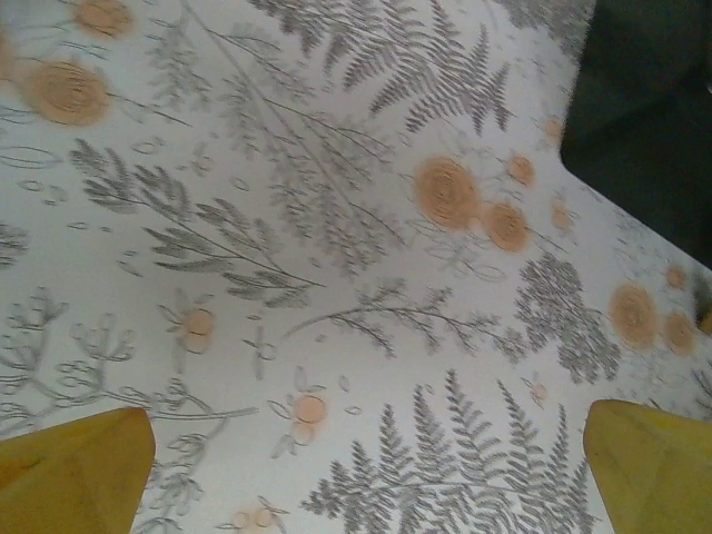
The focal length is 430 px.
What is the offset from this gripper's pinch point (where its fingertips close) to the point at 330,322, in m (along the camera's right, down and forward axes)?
(-0.015, -0.010, 0.100)

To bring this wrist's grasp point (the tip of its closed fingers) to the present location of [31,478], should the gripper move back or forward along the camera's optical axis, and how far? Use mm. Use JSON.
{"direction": "back", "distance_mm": 29}

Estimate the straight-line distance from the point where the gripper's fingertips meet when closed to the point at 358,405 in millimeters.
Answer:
100

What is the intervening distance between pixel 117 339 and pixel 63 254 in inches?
1.47

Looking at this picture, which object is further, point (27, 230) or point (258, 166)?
point (258, 166)

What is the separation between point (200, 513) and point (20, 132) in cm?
15.8

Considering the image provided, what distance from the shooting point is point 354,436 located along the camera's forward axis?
7.36 inches

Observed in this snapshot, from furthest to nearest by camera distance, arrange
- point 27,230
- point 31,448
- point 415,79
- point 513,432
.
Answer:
point 415,79
point 513,432
point 27,230
point 31,448

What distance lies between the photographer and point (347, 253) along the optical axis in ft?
0.666

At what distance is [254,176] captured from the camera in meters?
0.193

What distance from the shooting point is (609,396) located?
247 millimetres

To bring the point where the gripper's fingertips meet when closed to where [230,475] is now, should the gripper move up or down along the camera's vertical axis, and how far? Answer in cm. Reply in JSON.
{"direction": "down", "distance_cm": 4.6}

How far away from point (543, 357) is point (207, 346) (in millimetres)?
173

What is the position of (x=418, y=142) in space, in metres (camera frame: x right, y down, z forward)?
(0.031, -0.067, 0.231)

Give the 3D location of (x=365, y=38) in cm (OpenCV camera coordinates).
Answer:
(0.3, -12.3, 23.2)

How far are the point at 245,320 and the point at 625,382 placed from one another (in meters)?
0.223

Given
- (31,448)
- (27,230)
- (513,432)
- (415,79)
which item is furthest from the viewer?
(415,79)

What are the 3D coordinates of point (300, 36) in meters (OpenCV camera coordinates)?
(-0.030, -0.117, 0.217)

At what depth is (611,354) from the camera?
0.255 meters

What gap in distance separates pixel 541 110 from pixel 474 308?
14.2 cm

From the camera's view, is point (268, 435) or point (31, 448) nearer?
point (31, 448)

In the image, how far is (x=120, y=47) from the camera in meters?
0.182

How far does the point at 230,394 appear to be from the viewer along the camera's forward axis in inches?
6.76

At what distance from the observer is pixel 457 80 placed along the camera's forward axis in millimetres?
251

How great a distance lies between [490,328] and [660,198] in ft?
0.469

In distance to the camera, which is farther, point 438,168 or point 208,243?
point 438,168

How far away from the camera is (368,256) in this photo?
0.207m
